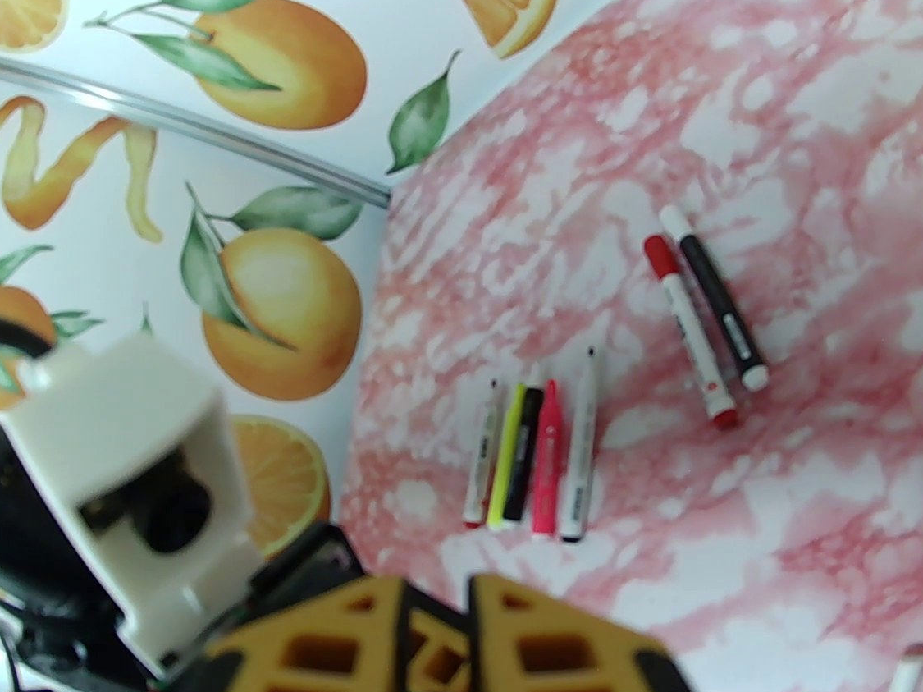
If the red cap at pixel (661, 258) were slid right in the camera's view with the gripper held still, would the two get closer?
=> no
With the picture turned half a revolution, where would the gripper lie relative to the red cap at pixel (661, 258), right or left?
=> right
